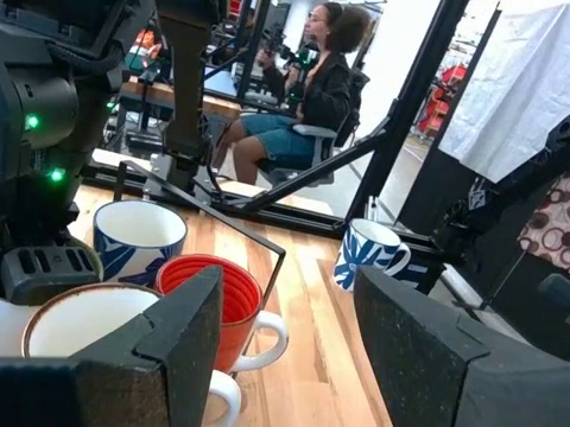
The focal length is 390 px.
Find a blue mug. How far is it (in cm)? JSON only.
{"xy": [139, 229], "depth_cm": 36.2}
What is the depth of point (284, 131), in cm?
193.6
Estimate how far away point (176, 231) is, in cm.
36.0
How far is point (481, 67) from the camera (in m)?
2.493
